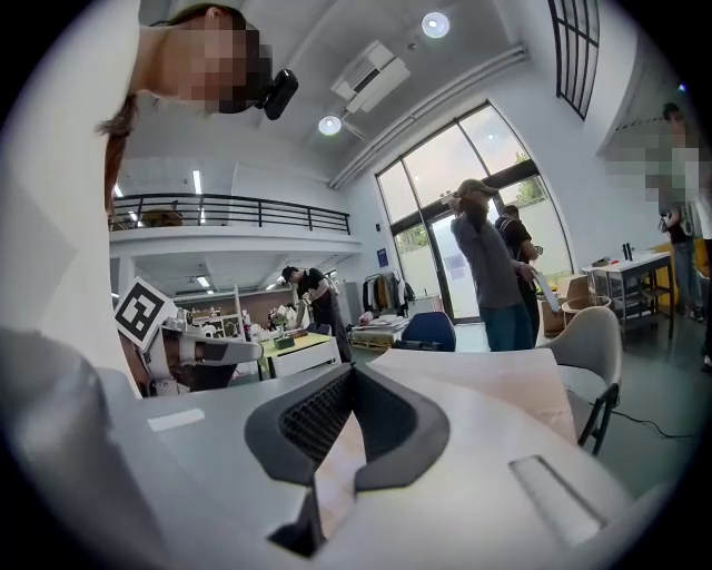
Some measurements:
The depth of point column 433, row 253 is 354.2cm.
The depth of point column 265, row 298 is 700.5cm.
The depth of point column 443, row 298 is 347.6cm.
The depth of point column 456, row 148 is 279.8cm.
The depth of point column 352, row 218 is 493.7cm.
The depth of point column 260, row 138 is 353.4cm.
